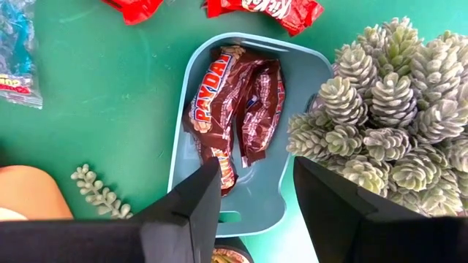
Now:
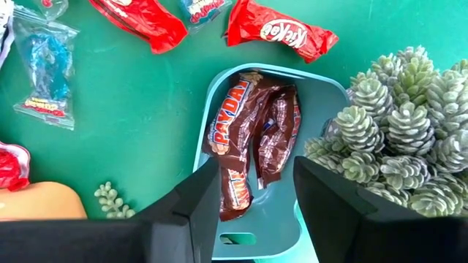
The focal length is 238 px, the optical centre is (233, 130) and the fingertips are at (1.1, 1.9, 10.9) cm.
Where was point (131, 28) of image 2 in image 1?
out of view
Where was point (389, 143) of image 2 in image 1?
[372, 116]
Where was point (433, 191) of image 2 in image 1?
[413, 161]
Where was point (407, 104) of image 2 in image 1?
[391, 74]
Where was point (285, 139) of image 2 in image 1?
[269, 116]
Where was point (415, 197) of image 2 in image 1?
[396, 168]
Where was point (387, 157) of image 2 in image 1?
[370, 129]
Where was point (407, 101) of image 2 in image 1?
[391, 71]
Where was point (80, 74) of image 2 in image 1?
[45, 47]
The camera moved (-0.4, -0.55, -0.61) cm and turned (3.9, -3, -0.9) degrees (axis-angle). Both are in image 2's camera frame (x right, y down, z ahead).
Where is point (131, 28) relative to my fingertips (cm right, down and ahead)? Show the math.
Same point in image 1: out of view, so can't triangulate
Depth ≈ 15.7 cm
Right of the camera = (x - centre x) × depth / focal length = (131 - 233) × 15.7 / 238 = -6.7 cm
Down from the camera = (y - centre y) × depth / focal length = (28 - 130) × 15.7 / 238 = -6.7 cm
Offset = (right, down, depth) - fingertips = (-6.7, -6.7, 15.7) - (1.1, 1.9, 10.9) = (-7.8, -8.6, 4.8) cm
Is that point where the fingertips would close? no
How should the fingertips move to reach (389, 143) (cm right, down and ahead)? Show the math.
Same point in image 1: (372, 116)
Lens distortion: small
With the camera's turn undone = (372, 116) rotated by (-3.9, 3, 0.9) degrees = (389, 134)
Disparity in y = 134 - 143 = -9 px, too small to triangulate
Depth ≈ 14.1 cm
Right of the camera = (x - centre x) × depth / focal length = (389 - 233) × 14.1 / 238 = 9.2 cm
Down from the camera = (y - centre y) × depth / focal length = (143 - 130) × 14.1 / 238 = 0.8 cm
Offset = (right, down, depth) - fingertips = (9.2, 0.8, 14.1) - (1.1, 1.9, 10.9) = (8.1, -1.1, 3.2) cm
Is that point where the fingertips would close? no
